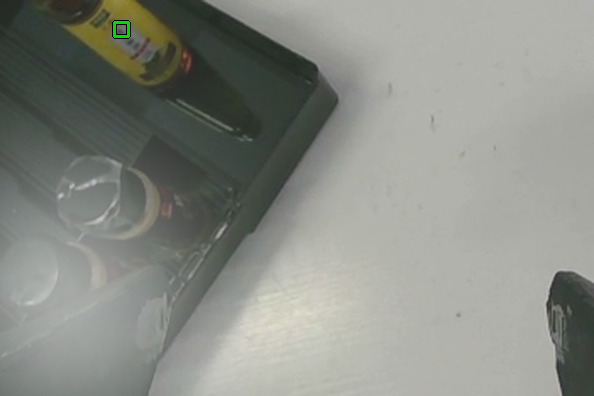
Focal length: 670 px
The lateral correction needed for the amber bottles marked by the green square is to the left.
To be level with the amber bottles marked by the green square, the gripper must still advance 9.8 inches.
